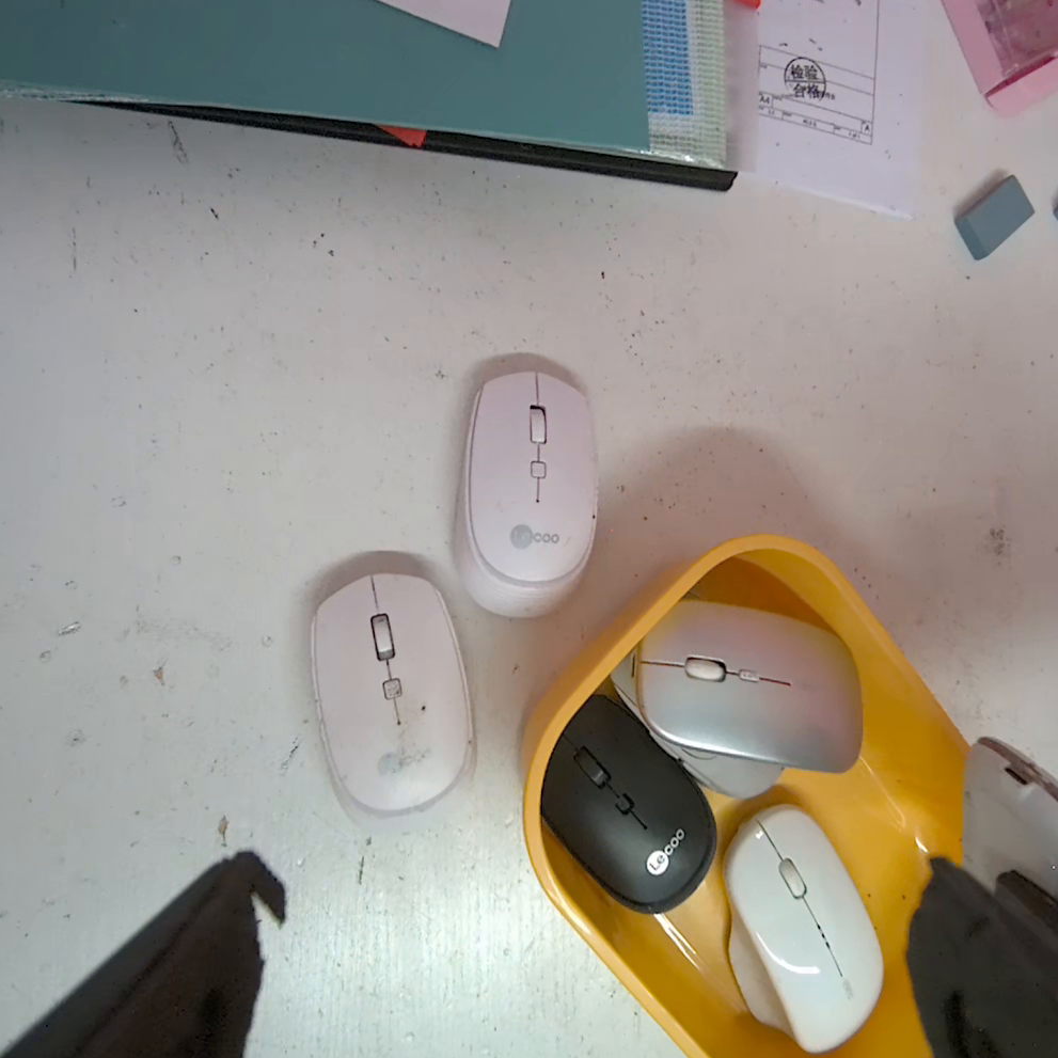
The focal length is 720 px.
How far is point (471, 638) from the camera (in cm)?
31.7
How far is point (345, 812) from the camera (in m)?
0.30
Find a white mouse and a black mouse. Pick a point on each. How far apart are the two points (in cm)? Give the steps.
White mouse: at (804, 942), depth ≈ 32.3 cm
Black mouse: at (626, 808), depth ≈ 30.4 cm
Gap in the image plane ≈ 10.4 cm
Depth gap = 32.3 − 30.4 = 1.9 cm
Total distance = √(gap in the image plane² + depth gap²) = √(10.4² + 1.9²) = 10.6 cm
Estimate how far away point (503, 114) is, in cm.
28.8
